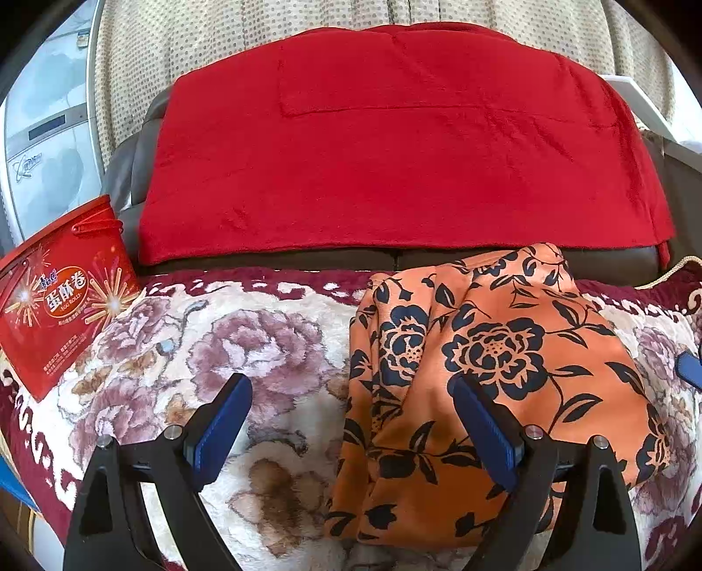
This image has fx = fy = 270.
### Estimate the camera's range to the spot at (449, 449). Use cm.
12.3

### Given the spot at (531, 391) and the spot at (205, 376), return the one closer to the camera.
spot at (531, 391)

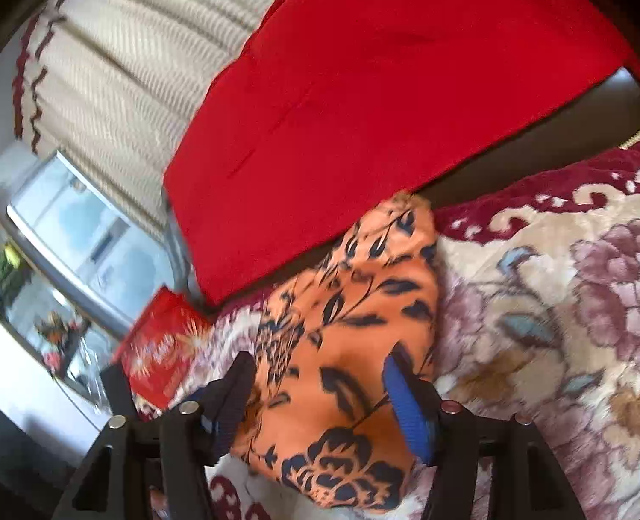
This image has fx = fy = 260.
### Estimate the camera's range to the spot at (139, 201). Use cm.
115.9

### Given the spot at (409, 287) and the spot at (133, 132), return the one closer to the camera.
spot at (409, 287)

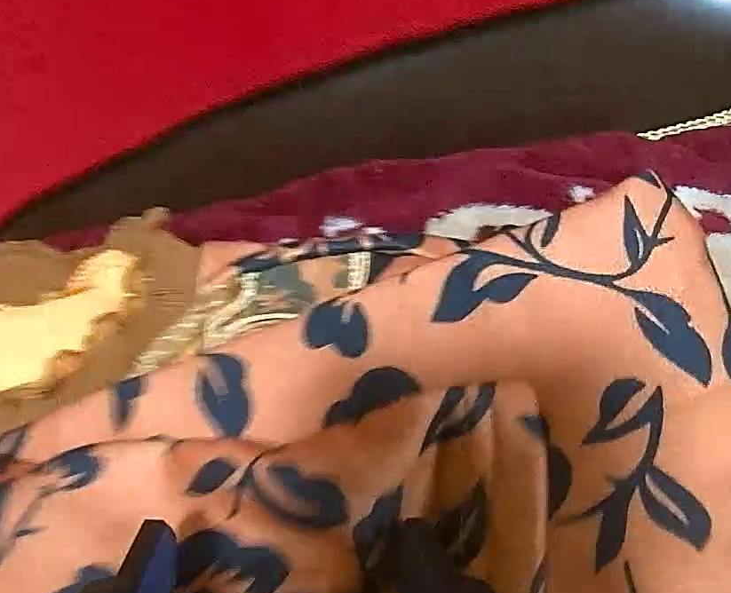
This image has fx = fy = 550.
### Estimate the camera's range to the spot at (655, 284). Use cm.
14.0

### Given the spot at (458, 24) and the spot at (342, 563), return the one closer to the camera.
spot at (342, 563)

